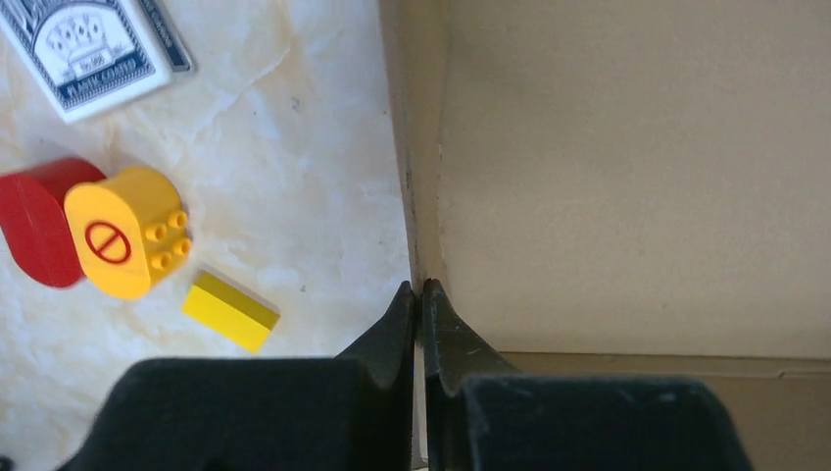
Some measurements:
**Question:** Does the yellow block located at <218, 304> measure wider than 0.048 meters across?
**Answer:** No.

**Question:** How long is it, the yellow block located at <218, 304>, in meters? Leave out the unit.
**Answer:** 0.050

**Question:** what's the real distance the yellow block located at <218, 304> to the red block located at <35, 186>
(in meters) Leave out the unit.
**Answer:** 0.099

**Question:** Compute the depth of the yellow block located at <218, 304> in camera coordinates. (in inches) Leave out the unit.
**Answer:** 9.3

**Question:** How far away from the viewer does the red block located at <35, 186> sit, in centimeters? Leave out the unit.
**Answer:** 19.7

